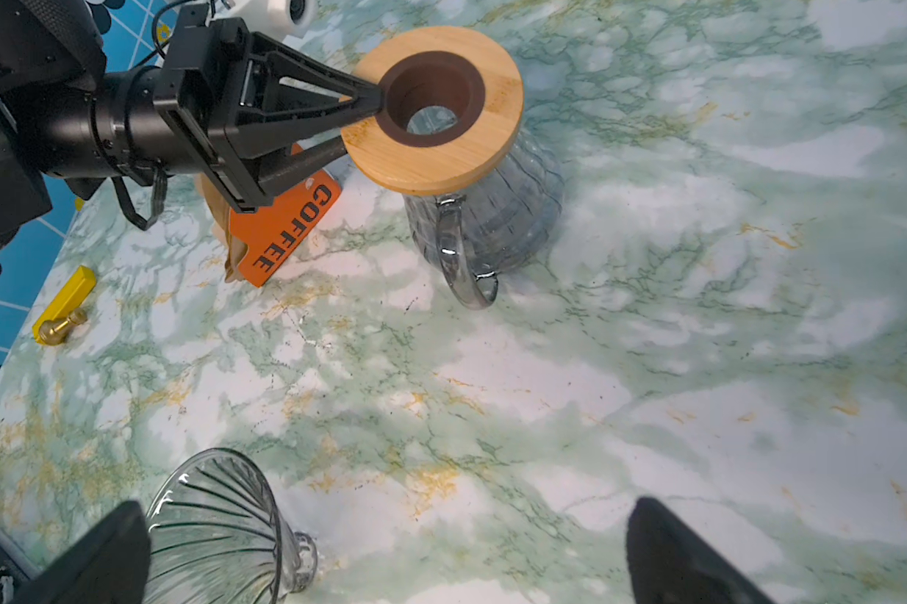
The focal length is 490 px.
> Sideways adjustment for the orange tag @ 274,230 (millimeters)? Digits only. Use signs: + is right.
-87
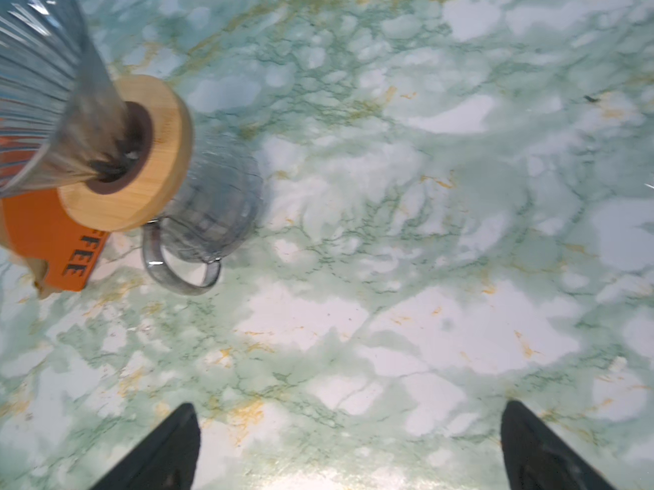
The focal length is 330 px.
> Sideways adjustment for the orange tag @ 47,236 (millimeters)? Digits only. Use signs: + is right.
-257
